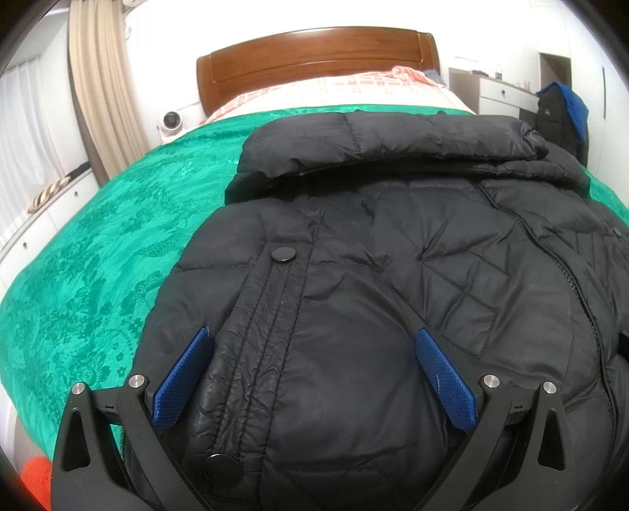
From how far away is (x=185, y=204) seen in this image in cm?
28.5

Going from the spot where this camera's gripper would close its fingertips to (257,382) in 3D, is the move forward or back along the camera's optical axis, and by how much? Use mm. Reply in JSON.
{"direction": "back", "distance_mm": 38}

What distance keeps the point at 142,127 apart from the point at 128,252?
7.193 feet

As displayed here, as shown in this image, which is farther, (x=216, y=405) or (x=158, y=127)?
(x=158, y=127)

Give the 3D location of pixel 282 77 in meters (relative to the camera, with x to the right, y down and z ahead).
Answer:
(-0.206, -1.259, 1.299)

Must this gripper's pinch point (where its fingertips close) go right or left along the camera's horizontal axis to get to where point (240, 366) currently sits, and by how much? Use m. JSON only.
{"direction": "left", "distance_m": 0.032}

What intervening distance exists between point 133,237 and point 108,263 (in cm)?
4.8

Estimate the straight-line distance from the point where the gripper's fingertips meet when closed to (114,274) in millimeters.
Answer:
231

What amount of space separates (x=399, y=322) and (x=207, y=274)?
0.117 metres

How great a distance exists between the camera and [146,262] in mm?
207

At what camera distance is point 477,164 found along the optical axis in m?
0.188

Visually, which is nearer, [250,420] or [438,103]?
[250,420]

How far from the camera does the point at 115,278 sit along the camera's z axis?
19.6cm

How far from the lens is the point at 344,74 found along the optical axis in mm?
1258

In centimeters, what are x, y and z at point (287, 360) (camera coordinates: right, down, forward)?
(-1.1, 4.5, 10.2)

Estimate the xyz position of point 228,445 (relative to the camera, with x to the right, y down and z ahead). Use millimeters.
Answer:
(-33, 72, 70)

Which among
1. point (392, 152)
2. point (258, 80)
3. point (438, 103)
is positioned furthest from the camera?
point (258, 80)

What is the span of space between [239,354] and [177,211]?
24.6 centimetres

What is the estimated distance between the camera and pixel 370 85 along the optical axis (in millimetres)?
1115

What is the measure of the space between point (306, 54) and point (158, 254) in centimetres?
170.2

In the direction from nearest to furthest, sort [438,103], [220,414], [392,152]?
1. [220,414]
2. [392,152]
3. [438,103]

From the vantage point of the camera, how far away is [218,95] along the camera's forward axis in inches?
54.57

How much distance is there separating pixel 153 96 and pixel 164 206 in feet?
6.737

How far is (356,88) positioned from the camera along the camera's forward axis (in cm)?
108.9

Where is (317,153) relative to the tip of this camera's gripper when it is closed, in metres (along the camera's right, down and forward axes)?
(0.005, -0.121, 0.050)

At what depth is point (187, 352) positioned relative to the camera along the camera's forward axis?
0.264 ft
